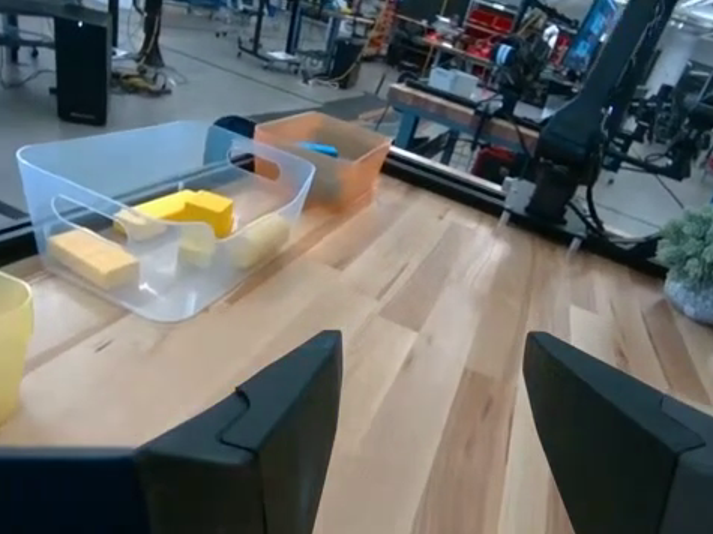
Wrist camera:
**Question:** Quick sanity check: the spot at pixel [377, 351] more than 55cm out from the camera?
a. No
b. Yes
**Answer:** a.

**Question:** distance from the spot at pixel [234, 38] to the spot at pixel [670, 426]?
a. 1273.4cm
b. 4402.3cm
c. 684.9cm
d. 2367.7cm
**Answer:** c.

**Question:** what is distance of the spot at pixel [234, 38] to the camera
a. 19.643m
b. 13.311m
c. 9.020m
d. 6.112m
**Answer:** d.

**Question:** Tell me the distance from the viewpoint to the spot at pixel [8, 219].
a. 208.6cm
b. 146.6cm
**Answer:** a.

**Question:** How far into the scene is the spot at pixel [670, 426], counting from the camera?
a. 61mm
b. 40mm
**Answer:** a.

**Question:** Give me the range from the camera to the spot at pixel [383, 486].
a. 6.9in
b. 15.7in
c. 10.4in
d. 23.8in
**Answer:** c.

